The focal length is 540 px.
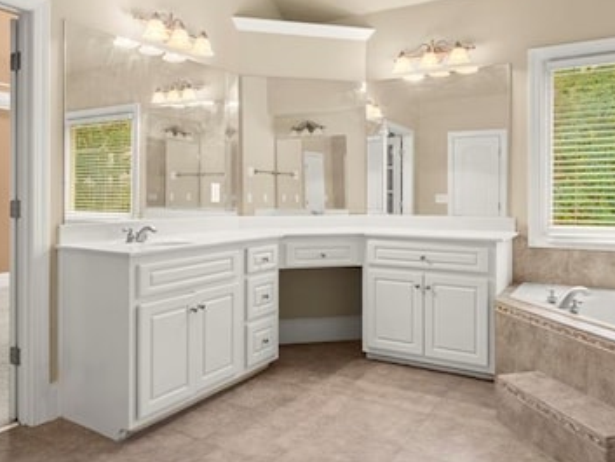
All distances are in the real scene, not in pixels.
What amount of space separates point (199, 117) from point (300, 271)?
138 cm

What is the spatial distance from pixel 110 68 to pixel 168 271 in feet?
4.07

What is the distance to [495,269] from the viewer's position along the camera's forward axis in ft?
10.7

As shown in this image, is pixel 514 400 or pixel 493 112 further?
pixel 493 112

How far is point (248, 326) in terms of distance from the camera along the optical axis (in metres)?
3.17

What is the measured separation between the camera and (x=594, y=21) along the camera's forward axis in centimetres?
347

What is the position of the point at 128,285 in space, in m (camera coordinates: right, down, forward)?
(-0.81, 0.24, 2.38)

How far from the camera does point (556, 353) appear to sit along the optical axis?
2716mm

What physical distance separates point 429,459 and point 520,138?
2.31m

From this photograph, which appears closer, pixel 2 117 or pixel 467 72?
pixel 467 72

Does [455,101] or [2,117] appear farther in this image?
[2,117]

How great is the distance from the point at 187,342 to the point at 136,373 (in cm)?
33

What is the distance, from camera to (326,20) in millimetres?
4318

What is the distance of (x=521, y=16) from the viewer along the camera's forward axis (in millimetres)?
3675

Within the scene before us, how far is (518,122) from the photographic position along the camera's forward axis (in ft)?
12.2

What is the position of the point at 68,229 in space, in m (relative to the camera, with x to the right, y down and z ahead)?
(-1.23, -0.01, 2.71)

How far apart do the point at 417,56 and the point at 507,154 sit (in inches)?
38.0

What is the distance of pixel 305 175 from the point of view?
160 inches

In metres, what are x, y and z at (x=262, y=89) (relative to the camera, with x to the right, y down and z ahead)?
(-0.34, -1.06, 3.98)

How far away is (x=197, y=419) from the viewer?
2.69 m

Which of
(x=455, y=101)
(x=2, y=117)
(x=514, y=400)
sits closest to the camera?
(x=514, y=400)

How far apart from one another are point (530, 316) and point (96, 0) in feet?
9.43

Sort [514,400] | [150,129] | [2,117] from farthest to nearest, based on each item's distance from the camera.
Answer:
1. [2,117]
2. [150,129]
3. [514,400]
